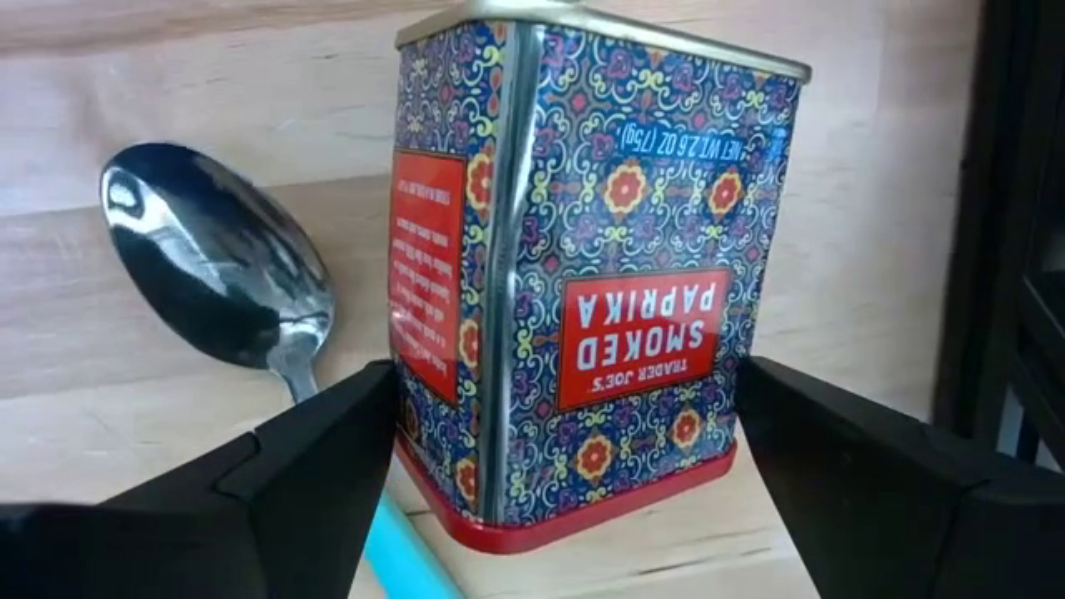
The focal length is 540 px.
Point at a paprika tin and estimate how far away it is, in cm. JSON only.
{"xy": [573, 265], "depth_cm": 7.8}
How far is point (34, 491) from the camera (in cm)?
12.9
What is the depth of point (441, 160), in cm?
7.9
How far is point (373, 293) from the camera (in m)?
0.13
